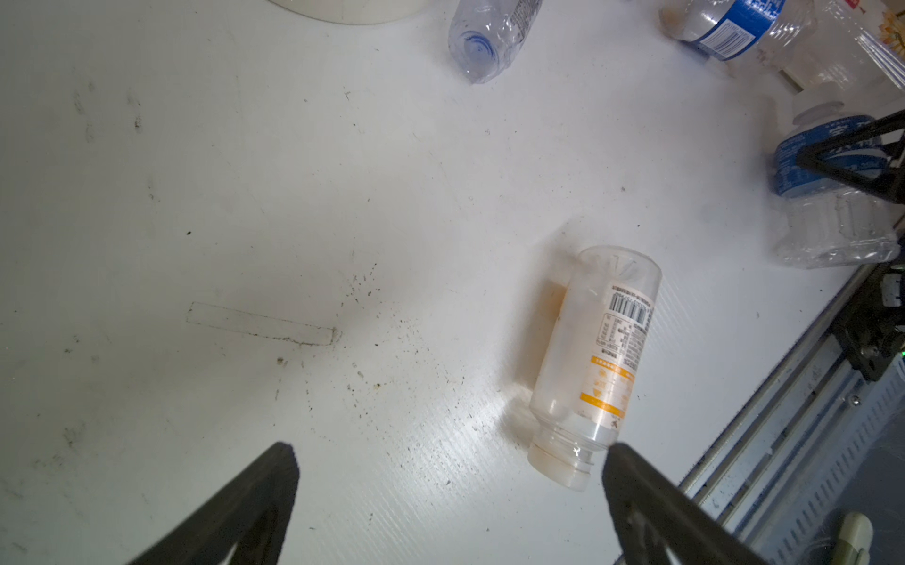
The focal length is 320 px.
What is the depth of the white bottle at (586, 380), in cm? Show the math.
Real size ~ 14.4 cm
Edge pixels: (554, 480), (629, 250)
Apparent size = sqrt((629 - 554)**2 + (480 - 250)**2) = 242 px
Distance from the camera = focal length * real size / apparent size = 320 * 14.4 / 242 = 19.0 cm
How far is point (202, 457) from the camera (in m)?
0.184
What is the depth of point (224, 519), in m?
0.066
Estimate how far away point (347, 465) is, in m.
0.203
